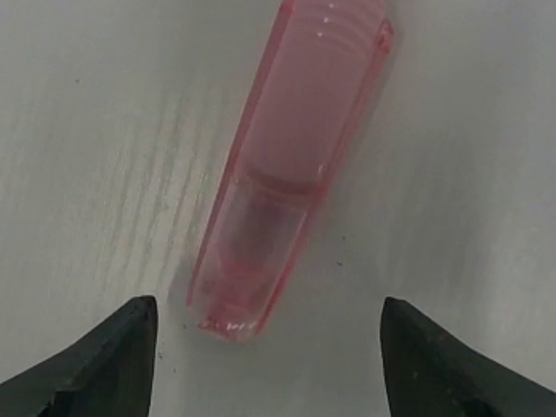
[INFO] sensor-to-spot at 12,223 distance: 16 cm
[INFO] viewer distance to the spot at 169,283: 16 cm
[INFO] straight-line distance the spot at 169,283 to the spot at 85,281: 2 cm
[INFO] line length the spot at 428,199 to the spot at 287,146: 4 cm
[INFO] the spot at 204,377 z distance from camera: 16 cm
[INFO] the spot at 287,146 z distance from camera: 14 cm
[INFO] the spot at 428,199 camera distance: 15 cm
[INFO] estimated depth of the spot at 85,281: 16 cm
